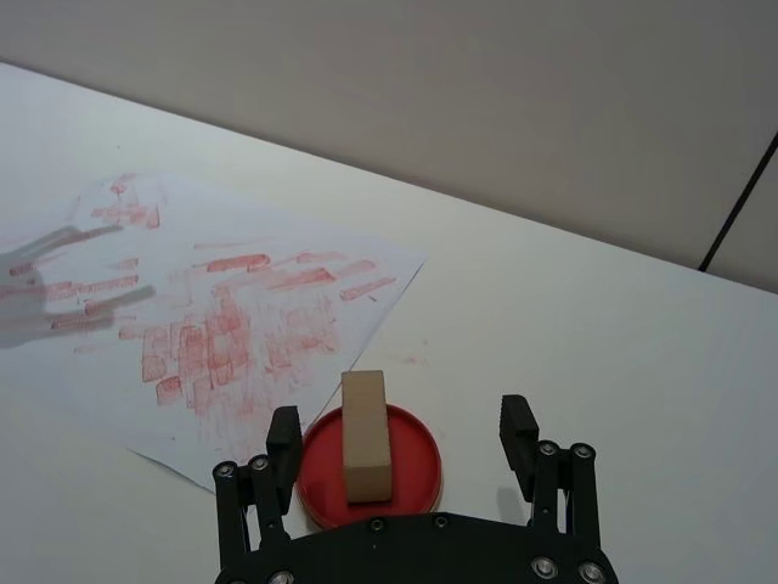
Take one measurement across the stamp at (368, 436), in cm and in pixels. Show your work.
Real size ≈ 1.9 cm
Opposite edges: (343, 438), (389, 436)
Size in pixels = √((389 − 343)² + (438 − 436)²) = 46 px
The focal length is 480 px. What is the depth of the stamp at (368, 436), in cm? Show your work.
Distance from the camera = focal length × real size / size in pixels = 480 × 1.9 / 46 = 19.8 cm
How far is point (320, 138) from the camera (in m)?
0.442
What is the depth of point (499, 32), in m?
0.330
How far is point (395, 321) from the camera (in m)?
0.288
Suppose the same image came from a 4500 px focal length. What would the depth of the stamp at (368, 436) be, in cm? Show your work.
Distance from the camera = focal length × real size / size in pixels = 4500 × 1.9 / 46 = 185.9 cm
